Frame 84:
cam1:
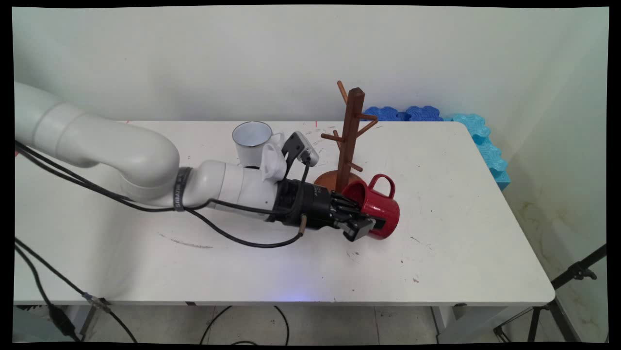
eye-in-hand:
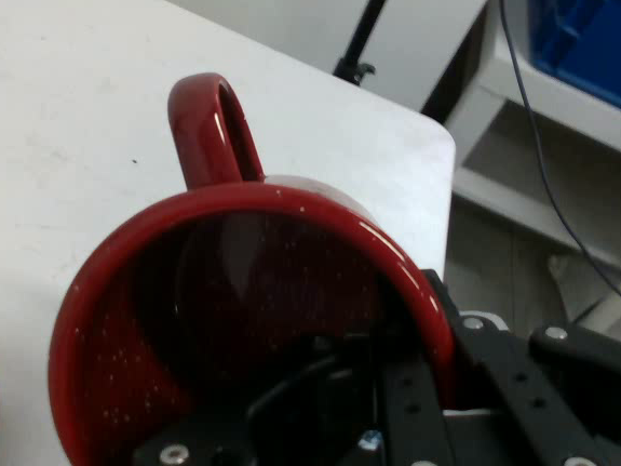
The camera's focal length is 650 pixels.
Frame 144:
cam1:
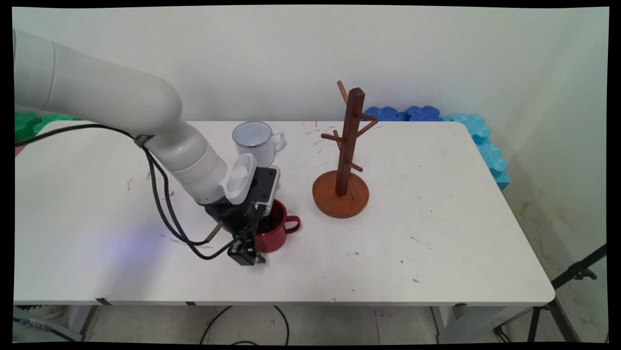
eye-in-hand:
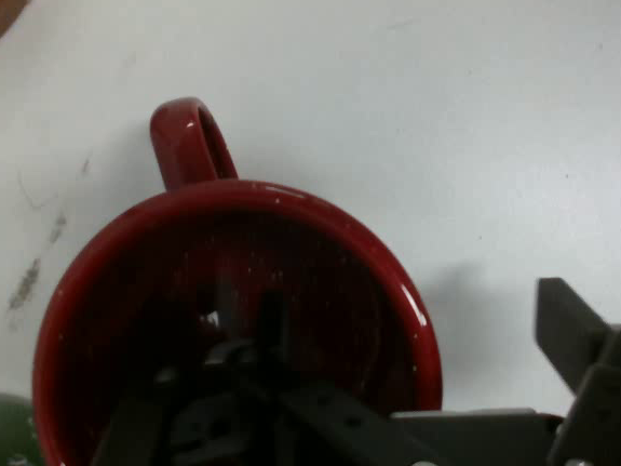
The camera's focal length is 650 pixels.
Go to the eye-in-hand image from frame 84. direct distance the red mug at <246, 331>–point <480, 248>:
120cm.
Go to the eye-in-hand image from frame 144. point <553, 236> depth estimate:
24cm.
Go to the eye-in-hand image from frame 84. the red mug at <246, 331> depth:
21cm.
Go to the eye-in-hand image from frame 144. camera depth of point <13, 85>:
25cm.
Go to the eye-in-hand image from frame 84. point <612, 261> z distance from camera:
120cm.
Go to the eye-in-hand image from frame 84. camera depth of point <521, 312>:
126cm.
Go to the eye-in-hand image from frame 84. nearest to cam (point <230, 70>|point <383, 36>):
Point <230, 70>.
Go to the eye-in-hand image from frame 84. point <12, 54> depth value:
45cm.
